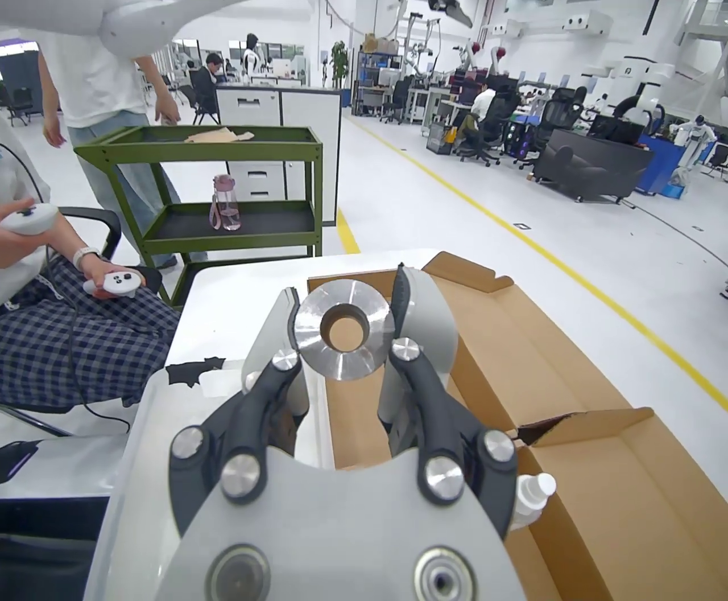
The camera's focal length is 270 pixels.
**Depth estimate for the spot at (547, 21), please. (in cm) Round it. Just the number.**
486

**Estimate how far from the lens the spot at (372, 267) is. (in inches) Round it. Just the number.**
25

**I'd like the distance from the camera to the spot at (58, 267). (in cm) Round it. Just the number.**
58

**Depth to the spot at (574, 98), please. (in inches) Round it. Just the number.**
122

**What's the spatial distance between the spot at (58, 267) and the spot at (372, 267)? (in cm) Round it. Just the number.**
70

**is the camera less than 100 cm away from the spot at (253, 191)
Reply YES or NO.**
NO

